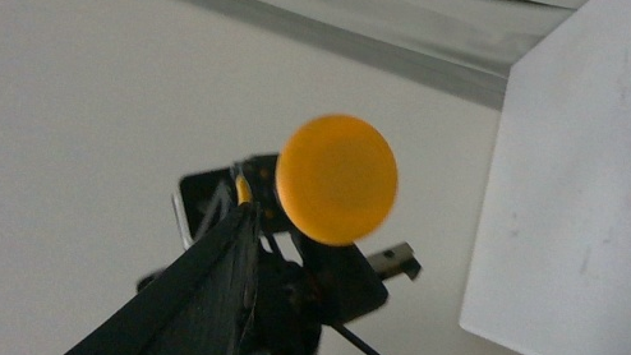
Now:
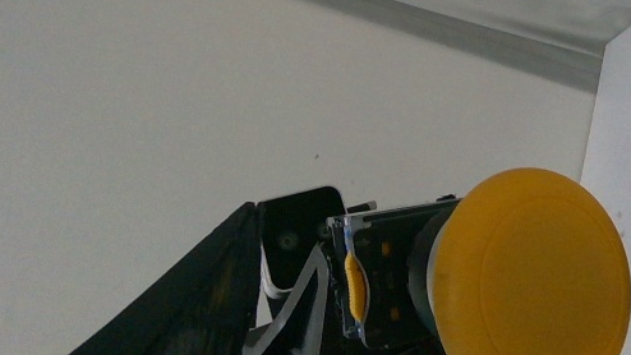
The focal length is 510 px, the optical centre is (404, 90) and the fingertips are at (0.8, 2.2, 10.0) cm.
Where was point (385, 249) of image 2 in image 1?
[262, 173]
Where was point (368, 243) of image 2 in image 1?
[252, 168]
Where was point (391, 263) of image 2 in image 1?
[266, 182]
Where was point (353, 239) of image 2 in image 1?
[242, 168]
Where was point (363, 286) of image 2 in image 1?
[247, 191]
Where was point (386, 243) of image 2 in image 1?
[263, 170]
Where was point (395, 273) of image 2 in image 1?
[268, 188]
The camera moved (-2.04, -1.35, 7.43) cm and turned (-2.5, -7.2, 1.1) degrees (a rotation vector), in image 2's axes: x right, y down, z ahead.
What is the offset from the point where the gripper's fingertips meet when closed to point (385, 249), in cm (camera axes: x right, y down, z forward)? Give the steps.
Match in image 1: (262, 173)
Lens distortion: small
Corrected for the turn = (262, 173) rotated by (2.5, 7.2, -1.1) degrees = (331, 150)
Disparity in y = 150 - 249 = -99 px
Pixels from centre = 150 - 90 = 60 px
Depth = (focal length × move down - pixels from centre × move ahead) / disparity = (510 × (-1.35) - 60 × 7.43) / (-99) = (-688.5 - 445.8) / (-99) = -1134.3 / (-99) = 11.5 cm
Right of the camera = (x - centre x) × depth / focal length = (385 - 404) × 11.5 / 510 = -0.4 cm
Down from the camera = (y - centre y) × depth / focal length = (249 - 90) × 11.5 / 510 = 3.6 cm
Offset = (right, down, depth) - fingertips = (-0.4, 3.6, 11.5) - (0.8, 2.2, 10.0) = (-1.2, 1.4, 1.5) cm
Is that point where the fingertips would close? no
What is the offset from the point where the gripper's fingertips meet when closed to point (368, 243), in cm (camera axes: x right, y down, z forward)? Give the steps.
Match in image 1: (252, 168)
Lens distortion: small
Corrected for the turn = (252, 168) rotated by (2.5, 7.2, -1.1) degrees = (322, 146)
Disparity in y = 146 - 243 = -97 px
Pixels from centre = 146 - 90 = 56 px
Depth = (focal length × move down - pixels from centre × move ahead) / disparity = (510 × (-1.35) - 56 × 7.43) / (-97) = (-688.5 - 416.08) / (-97) = -1104.58 / (-97) = 11.4 cm
Right of the camera = (x - centre x) × depth / focal length = (368 - 404) × 11.4 / 510 = -0.8 cm
Down from the camera = (y - centre y) × depth / focal length = (243 - 90) × 11.4 / 510 = 3.4 cm
Offset = (right, down, depth) - fingertips = (-0.8, 3.4, 11.4) - (0.8, 2.2, 10.0) = (-1.6, 1.2, 1.4) cm
Is that point where the fingertips would close? maybe
